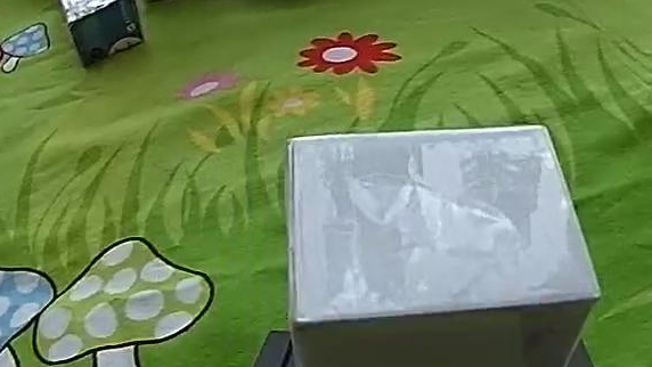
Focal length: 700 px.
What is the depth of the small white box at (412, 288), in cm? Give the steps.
Physical span ≈ 3.9 cm
Edges: (288, 296), (596, 277)
Span in pixels = sqrt((596 - 288)^2 + (296 - 277)^2) = 309 px
Distance from the camera = focal length * physical span / span in pixels = 700 * 3.9 / 309 = 8.8 cm
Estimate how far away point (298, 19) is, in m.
0.309
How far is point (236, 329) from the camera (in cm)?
18.8
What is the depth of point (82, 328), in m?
0.189
